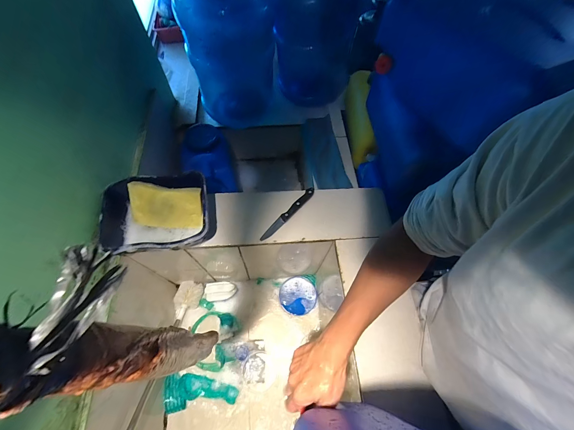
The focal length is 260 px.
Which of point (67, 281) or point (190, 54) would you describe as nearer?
point (67, 281)

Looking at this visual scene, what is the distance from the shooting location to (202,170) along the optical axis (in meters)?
0.77

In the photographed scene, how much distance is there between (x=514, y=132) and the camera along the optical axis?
0.763 ft

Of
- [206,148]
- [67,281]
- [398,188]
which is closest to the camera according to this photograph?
[67,281]

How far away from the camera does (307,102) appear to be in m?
0.98

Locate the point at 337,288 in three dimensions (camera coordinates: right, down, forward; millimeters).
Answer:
(170, 247, 880)

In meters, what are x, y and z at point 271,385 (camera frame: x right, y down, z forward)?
(-0.047, 0.509, 0.783)

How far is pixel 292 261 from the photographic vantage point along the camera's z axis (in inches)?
36.34

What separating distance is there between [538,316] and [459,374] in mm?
193

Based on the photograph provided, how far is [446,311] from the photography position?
14.47 inches

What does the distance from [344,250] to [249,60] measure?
62.7 centimetres

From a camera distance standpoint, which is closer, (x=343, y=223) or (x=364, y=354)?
(x=364, y=354)

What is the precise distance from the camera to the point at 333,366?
1.249 ft

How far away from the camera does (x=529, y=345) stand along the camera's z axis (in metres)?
0.21

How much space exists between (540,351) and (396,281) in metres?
0.19

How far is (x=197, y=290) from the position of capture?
0.84m

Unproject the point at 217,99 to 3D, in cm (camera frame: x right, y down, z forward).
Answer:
(-23.1, -38.6, 87.5)

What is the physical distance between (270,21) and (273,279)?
2.674 feet

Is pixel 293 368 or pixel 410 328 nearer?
pixel 293 368

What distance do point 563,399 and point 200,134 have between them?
0.96 metres

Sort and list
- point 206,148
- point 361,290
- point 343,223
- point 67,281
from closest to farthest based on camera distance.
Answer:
1. point 67,281
2. point 361,290
3. point 343,223
4. point 206,148

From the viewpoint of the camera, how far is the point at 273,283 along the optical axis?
899 millimetres

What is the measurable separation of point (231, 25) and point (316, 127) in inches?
17.27
